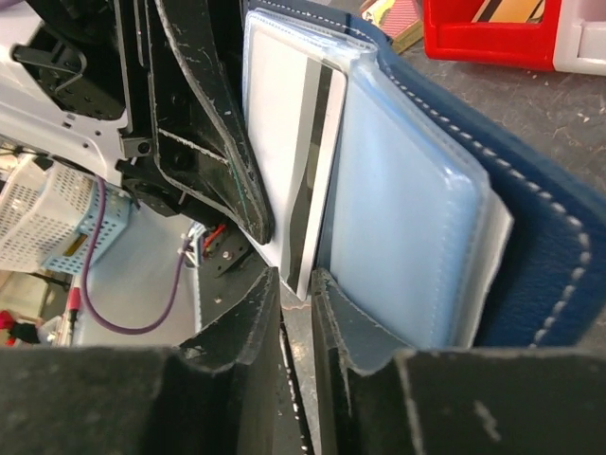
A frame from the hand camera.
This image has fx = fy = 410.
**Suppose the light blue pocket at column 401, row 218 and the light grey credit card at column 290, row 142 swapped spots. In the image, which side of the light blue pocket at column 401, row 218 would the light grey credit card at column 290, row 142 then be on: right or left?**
Right

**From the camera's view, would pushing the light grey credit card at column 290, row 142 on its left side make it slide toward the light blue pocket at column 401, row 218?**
Yes

